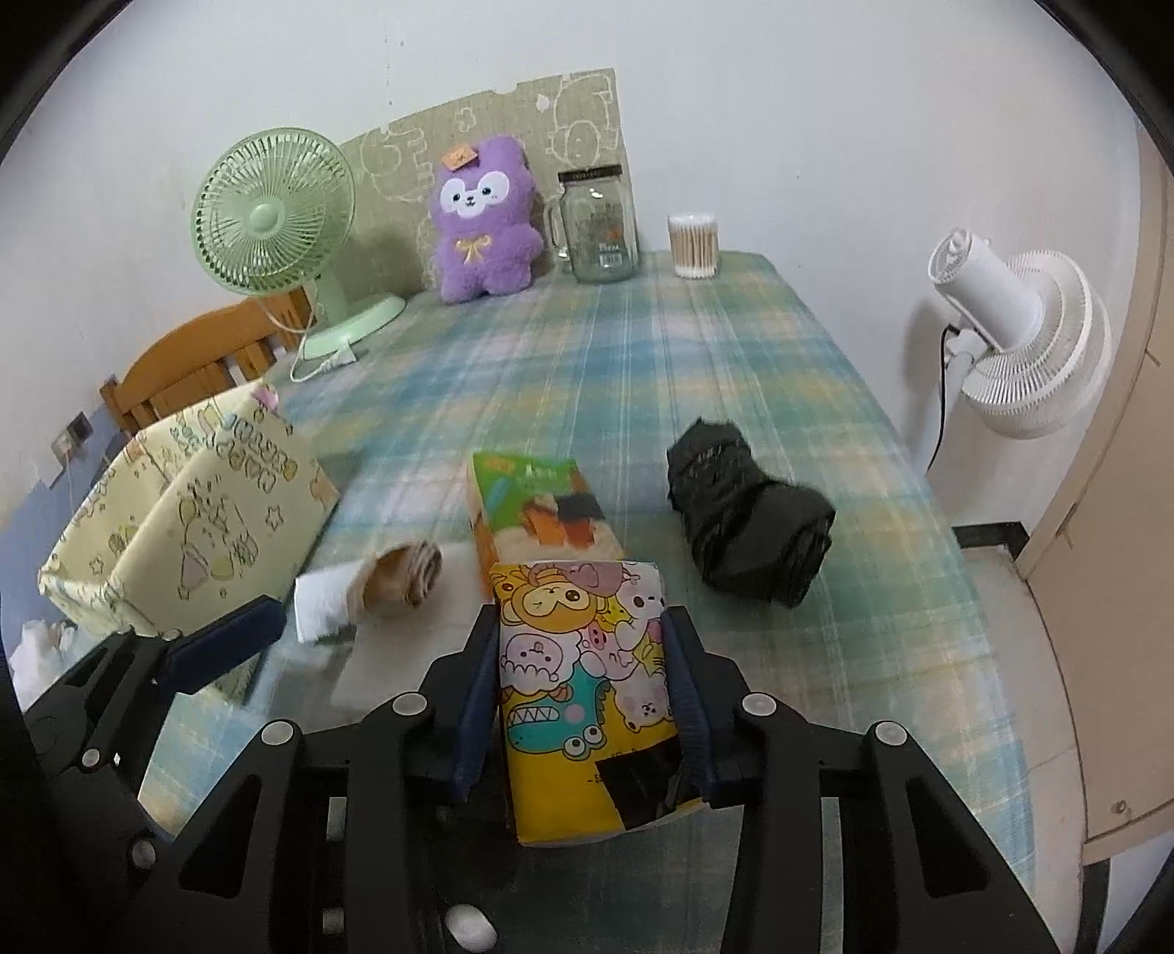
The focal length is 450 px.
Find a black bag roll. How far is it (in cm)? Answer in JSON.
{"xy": [756, 531], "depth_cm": 15.8}
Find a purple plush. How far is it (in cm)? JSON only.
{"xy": [486, 246], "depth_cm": 46.9}
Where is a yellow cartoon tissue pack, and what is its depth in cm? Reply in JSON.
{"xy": [593, 746], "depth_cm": 9.1}
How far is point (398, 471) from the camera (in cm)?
28.3
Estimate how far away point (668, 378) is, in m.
0.306
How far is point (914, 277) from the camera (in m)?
0.491
